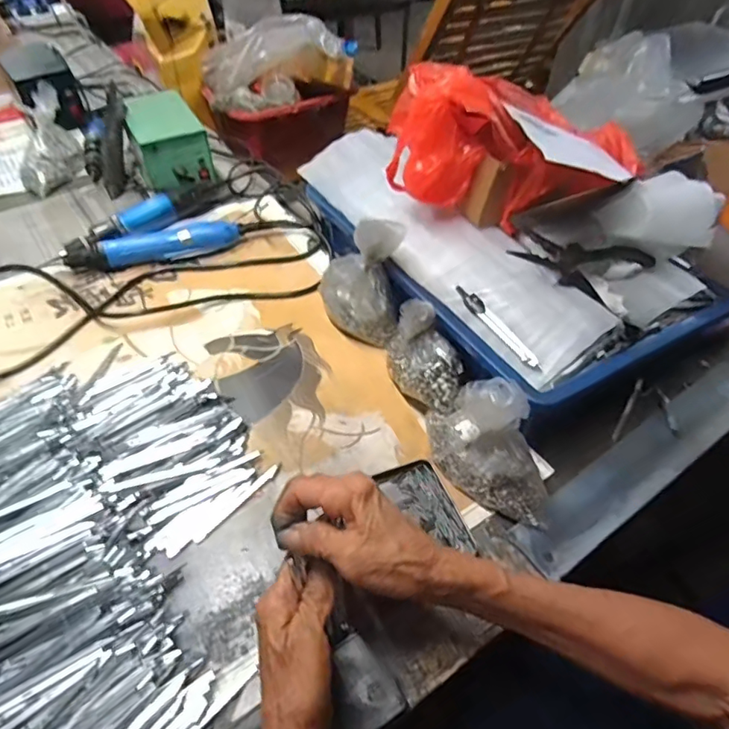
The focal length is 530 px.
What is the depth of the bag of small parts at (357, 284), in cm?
56.0
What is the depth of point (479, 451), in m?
0.398
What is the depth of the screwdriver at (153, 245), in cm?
68.2
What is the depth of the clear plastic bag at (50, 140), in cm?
80.0
